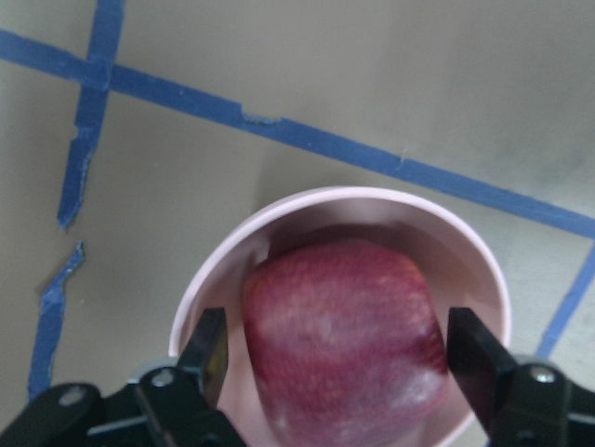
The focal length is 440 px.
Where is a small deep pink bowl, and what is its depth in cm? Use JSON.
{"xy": [459, 267], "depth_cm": 19.4}
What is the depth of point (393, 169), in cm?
19.0
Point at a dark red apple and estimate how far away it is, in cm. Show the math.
Pixel: (344, 337)
Edge pixels: (253, 366), (437, 323)
Apparent size = sqrt((437 - 253)**2 + (366 - 323)**2) = 189 px
True size ~ 6.6 cm
Depth = focal length * true size / apparent size = 440 * 6.6 / 189 = 15.4 cm
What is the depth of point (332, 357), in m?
0.144
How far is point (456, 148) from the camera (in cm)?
19.1
